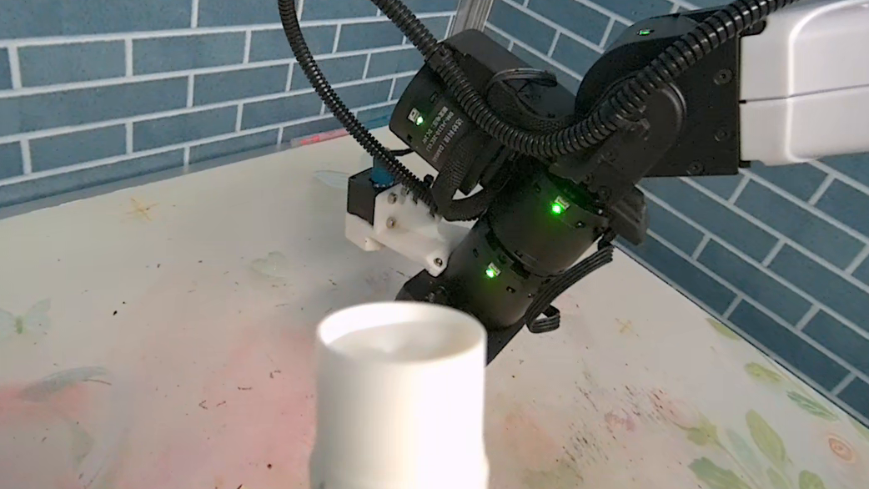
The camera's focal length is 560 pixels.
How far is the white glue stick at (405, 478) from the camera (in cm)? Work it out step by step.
Actual span ≈ 2.4 cm
Edges: (311, 478), (487, 478)
Span in the image = 487 − 311 = 176 px
Depth = focal length × actual span ÷ span in the image = 560 × 2.4 ÷ 176 = 7.6 cm
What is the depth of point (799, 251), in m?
0.614
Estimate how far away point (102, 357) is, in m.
0.408
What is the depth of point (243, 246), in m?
0.530
